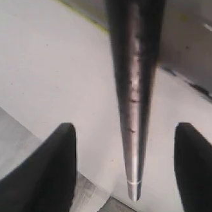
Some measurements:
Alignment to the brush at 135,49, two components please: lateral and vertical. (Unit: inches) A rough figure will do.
0 to the right, then 2 up
